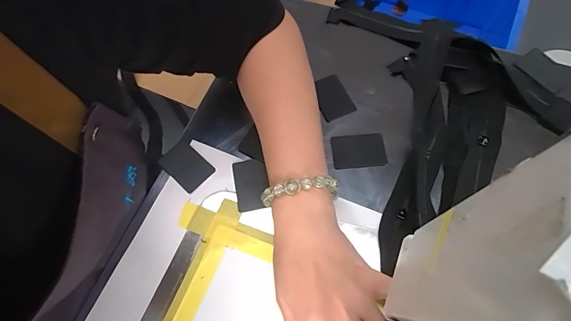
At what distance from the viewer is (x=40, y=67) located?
0.617ft

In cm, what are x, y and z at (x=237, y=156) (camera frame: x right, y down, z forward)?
(-4.9, -0.4, 33.7)

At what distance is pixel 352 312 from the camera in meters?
0.242

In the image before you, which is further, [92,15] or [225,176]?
[225,176]

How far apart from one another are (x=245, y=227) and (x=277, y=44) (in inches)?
6.69

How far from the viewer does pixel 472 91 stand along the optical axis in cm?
34.5

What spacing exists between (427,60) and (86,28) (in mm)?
319

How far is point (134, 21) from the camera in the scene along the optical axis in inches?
8.17

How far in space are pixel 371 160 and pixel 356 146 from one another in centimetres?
2.0

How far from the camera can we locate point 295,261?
0.248 meters

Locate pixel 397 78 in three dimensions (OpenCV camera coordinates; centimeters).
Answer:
(12.3, -9.0, 36.4)

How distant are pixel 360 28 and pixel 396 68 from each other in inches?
2.81

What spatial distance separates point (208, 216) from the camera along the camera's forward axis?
12.33 inches

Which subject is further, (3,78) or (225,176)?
(225,176)

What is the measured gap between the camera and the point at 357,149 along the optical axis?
0.332 m

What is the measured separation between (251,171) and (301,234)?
99 mm

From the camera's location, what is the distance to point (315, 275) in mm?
244

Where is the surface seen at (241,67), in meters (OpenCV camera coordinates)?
(-0.041, -0.086, 0.306)

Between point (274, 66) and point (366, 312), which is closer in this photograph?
point (366, 312)

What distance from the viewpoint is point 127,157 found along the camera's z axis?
0.280 metres

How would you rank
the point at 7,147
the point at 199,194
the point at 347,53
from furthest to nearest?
the point at 347,53 > the point at 199,194 > the point at 7,147

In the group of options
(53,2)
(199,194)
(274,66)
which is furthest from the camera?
(199,194)

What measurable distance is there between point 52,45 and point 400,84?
31.2cm
